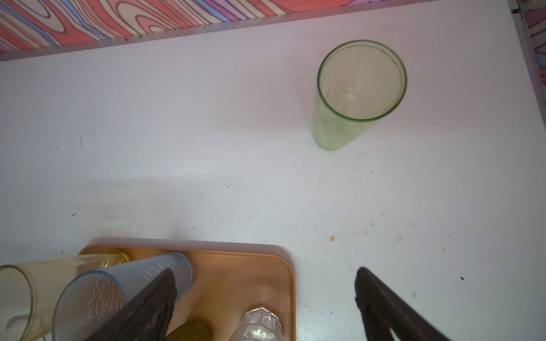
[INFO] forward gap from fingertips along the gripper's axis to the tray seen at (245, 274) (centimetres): 13.7
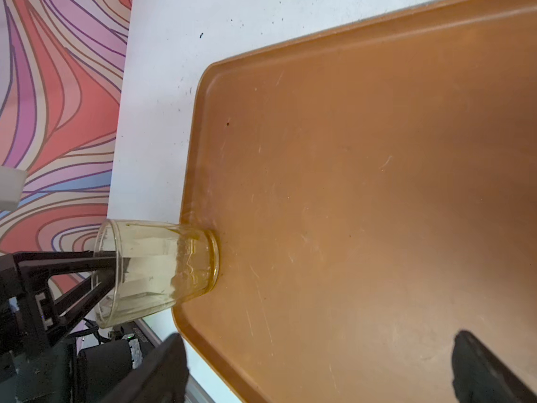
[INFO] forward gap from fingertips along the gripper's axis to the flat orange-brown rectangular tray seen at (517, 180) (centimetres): 6.5
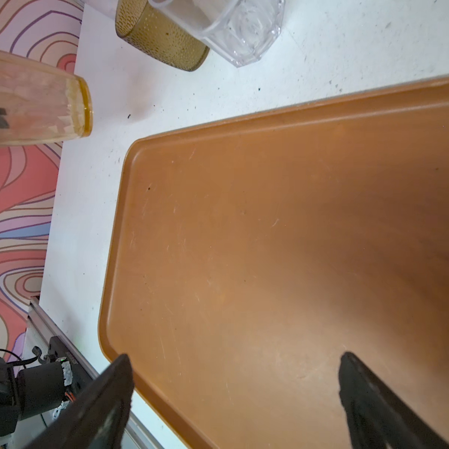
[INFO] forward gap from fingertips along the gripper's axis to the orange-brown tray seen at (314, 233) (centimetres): 9.2
